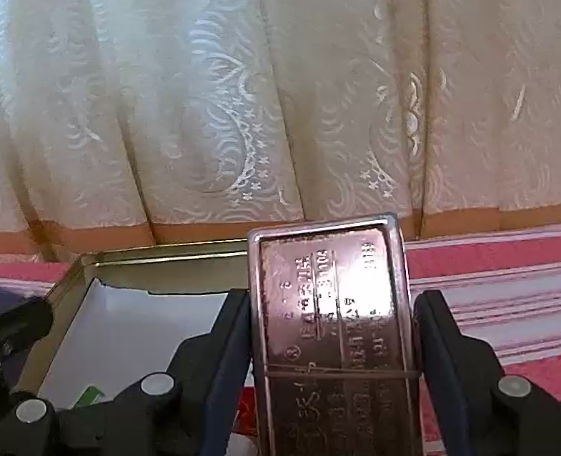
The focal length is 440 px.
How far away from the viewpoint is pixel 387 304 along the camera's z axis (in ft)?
0.353

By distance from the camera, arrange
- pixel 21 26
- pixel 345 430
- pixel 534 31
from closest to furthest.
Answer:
1. pixel 345 430
2. pixel 534 31
3. pixel 21 26

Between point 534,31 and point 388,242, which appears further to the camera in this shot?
point 534,31

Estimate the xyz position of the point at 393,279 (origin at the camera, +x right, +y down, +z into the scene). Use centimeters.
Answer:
(2.9, 1.3, 11.0)

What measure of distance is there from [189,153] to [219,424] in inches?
13.68

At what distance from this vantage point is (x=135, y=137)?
0.412 meters

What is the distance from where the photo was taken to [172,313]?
13.30 inches

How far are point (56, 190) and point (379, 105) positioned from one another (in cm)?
34.5

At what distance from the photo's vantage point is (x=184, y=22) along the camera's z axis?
1.127 feet

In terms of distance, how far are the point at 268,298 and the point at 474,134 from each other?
0.327 metres

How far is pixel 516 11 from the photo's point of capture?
309 mm

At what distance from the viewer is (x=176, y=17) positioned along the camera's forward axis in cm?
34.4

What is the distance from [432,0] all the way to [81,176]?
1.201 ft

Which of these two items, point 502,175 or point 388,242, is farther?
point 502,175

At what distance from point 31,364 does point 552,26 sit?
1.627 ft

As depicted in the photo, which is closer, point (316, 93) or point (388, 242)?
point (388, 242)

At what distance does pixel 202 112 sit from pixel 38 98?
17.9cm

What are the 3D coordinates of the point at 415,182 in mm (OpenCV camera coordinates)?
(128, -42, 403)

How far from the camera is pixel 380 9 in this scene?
32.2 cm

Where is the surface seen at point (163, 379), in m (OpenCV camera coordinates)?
(-0.024, 0.030, 0.082)

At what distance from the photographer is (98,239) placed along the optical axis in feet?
1.448

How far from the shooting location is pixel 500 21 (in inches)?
12.41

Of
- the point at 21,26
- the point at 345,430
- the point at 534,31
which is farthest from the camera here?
the point at 21,26
